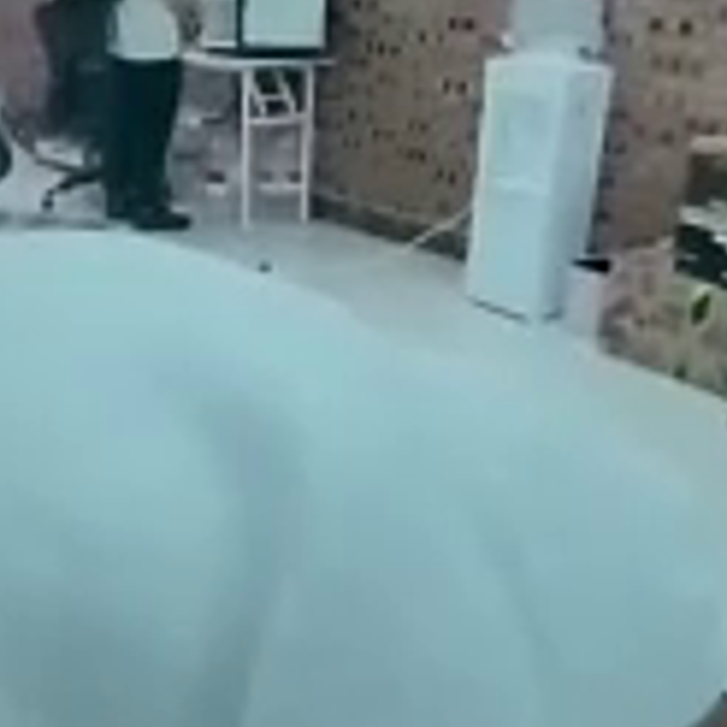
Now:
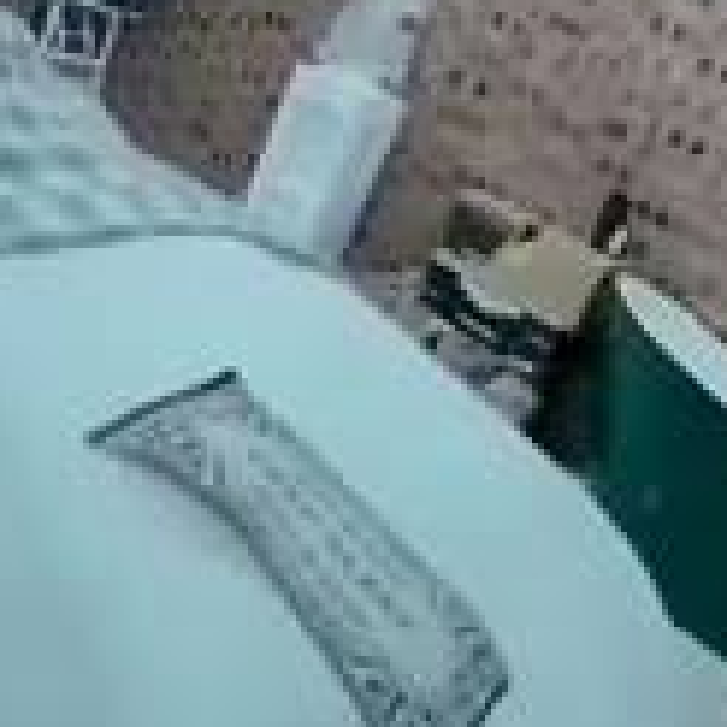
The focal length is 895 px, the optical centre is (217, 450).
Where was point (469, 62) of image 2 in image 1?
[666, 4]
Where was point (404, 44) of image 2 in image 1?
[591, 6]
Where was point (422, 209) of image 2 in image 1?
[659, 171]
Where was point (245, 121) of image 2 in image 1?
[458, 132]
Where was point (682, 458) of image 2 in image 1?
out of view
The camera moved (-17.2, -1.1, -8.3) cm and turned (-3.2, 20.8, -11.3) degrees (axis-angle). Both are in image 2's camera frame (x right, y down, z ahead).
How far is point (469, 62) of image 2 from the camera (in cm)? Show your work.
In image 1: (666, 4)
Lens distortion: too large to triangulate
Estimated depth ≈ 315.0 cm
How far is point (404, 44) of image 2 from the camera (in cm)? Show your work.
In image 1: (591, 6)
Lens distortion: too large to triangulate
Estimated depth ≈ 300.0 cm
